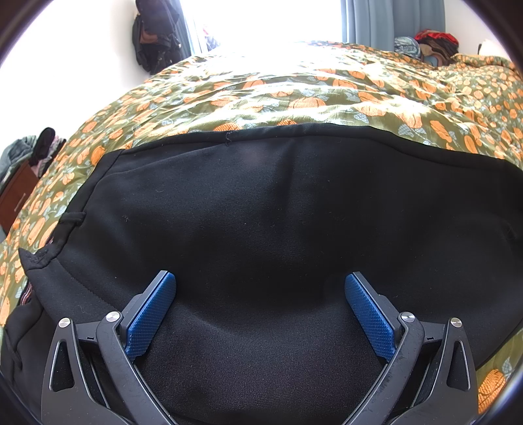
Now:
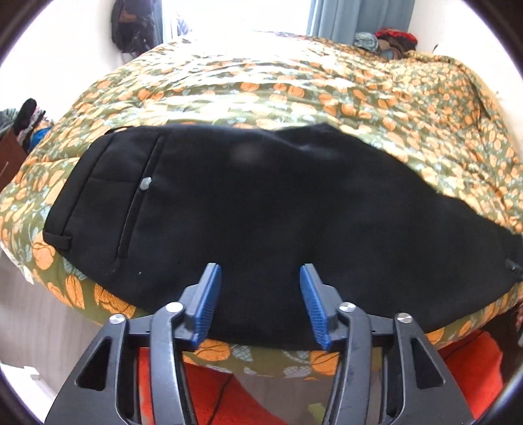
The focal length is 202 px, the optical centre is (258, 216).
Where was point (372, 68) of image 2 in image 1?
[426, 77]
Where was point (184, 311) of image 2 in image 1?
on the gripper
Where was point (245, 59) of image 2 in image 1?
[251, 75]
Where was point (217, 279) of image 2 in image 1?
on the gripper
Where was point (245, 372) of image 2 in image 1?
out of view
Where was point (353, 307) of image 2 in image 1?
on the gripper
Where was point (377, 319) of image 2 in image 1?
on the gripper
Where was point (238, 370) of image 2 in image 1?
out of view
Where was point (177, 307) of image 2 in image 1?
on the gripper
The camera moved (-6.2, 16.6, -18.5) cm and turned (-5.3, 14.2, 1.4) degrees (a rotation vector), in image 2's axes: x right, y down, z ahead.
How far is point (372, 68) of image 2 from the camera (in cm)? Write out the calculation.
In image 1: (426, 77)
Lens distortion: too large to triangulate
Depth: about 69.8 cm
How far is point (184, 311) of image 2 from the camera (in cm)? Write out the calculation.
In image 1: it moves with the camera, so can't triangulate
Depth: about 7.3 cm
